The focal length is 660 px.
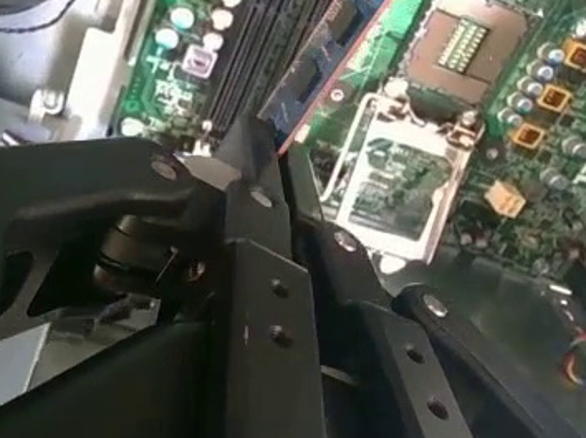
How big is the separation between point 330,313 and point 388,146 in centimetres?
18.7

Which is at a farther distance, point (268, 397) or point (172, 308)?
point (172, 308)

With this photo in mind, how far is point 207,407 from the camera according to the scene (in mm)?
73

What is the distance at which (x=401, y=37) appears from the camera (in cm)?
25.7

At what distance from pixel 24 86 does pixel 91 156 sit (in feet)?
0.613

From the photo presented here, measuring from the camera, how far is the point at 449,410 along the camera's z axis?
84 mm

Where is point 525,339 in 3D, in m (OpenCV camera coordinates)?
(0.099, 0.051, 0.292)

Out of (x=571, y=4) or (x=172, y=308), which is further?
(x=571, y=4)

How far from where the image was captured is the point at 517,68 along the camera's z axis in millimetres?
269

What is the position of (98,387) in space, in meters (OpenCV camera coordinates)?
(-0.021, 0.019, 0.071)

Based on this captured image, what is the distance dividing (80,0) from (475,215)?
0.196 meters

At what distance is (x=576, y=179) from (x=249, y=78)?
157 mm

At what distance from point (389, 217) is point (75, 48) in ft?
0.504

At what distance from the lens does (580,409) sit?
0.864ft

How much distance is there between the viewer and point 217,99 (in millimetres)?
255

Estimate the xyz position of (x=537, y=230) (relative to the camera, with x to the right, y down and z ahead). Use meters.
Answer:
(0.113, 0.005, 0.316)

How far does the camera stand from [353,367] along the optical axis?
93 millimetres

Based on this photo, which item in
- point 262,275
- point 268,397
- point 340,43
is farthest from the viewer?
point 340,43

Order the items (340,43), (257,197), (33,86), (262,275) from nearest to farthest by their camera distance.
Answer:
1. (262,275)
2. (257,197)
3. (340,43)
4. (33,86)

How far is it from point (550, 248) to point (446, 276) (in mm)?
55

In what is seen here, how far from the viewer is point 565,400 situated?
0.265 meters

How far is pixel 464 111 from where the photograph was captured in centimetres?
27.6

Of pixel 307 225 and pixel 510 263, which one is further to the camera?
pixel 510 263
